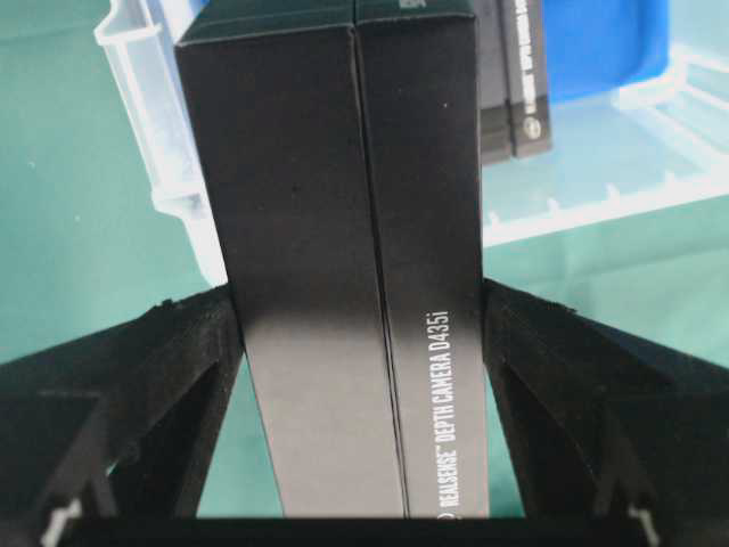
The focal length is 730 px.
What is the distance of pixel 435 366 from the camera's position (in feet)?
0.519

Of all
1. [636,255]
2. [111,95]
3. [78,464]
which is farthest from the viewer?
[636,255]

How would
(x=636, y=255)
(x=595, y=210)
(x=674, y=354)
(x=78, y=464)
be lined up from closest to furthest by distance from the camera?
(x=78, y=464) → (x=674, y=354) → (x=595, y=210) → (x=636, y=255)

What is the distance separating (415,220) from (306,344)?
37mm

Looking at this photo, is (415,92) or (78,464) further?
(415,92)

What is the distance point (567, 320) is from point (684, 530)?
0.049 meters

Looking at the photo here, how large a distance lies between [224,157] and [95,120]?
14.38 inches

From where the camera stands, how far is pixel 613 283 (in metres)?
0.568

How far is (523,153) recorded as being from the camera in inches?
15.26

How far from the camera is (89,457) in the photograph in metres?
0.090

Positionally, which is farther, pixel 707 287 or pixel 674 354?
pixel 707 287

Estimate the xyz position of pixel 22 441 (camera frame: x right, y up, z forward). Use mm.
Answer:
(-41, -22, 89)

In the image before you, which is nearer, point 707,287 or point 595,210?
point 595,210

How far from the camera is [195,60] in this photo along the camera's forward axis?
0.122 m

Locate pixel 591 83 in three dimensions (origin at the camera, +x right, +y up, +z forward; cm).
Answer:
(15.6, 12.0, 47.2)

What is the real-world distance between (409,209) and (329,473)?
7.2 centimetres

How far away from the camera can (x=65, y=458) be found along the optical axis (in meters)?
0.089

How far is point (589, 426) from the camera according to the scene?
10.2 centimetres

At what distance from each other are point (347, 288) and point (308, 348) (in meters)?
0.017

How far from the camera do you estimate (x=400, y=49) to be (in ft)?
0.399

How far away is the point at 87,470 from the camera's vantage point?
9.0 cm

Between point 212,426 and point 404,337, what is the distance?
44 mm

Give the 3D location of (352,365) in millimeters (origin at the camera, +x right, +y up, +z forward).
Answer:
(0, -21, 158)
